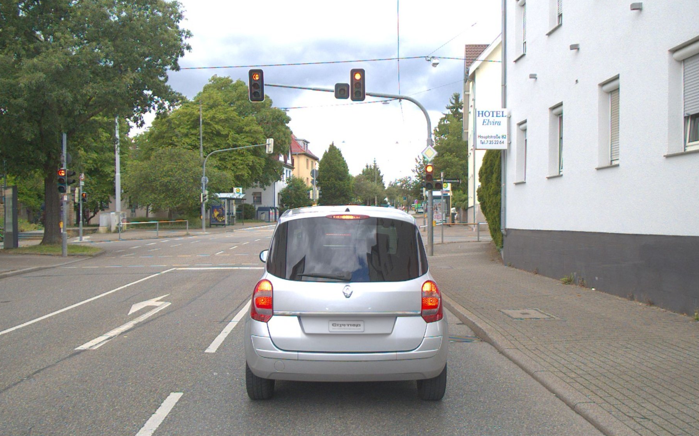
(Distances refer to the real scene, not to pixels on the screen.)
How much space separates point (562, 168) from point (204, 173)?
3646cm

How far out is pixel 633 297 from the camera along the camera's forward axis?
9.90 meters

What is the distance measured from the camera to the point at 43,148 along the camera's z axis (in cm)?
2542

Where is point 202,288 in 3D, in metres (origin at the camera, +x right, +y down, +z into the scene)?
(-2.94, 1.36, 12.60)

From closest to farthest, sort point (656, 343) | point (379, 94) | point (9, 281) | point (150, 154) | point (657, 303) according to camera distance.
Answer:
point (656, 343), point (657, 303), point (9, 281), point (379, 94), point (150, 154)

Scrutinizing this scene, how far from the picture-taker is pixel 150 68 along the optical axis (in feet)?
81.6

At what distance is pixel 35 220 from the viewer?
52.5 meters

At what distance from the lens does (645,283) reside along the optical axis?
9561 mm

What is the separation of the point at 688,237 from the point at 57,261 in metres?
18.8

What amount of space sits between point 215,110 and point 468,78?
32.0 meters

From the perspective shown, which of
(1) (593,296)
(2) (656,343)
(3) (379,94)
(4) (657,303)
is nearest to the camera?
(2) (656,343)

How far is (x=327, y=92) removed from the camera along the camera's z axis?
21.5 m

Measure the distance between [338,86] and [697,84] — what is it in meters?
14.0

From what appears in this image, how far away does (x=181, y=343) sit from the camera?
7.36 m

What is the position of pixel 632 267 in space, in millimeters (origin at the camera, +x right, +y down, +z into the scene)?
(4511, 748, 9978)

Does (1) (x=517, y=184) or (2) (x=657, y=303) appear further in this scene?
(1) (x=517, y=184)

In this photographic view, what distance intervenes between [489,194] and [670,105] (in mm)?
9079

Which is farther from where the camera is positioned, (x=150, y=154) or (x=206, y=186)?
(x=150, y=154)

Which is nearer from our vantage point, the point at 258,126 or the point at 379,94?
the point at 379,94

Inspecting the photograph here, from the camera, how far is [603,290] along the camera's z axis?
1098 cm

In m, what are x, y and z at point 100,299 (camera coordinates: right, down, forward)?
(-4.52, 1.41, 11.43)

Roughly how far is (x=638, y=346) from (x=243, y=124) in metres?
59.7

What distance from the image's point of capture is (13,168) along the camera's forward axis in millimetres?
25141
